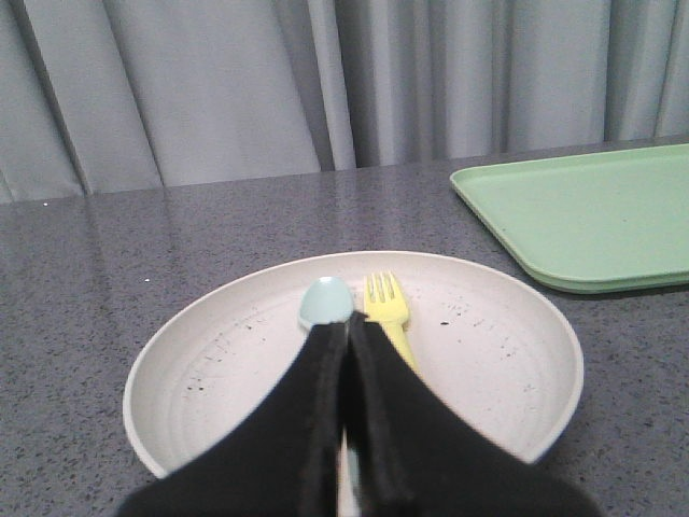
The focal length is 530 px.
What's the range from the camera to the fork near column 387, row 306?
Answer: 305 mm.
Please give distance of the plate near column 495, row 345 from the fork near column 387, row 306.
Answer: It comes to 65 mm.
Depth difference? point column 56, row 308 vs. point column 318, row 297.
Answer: 48 mm.
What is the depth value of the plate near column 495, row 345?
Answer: The depth is 270 mm.
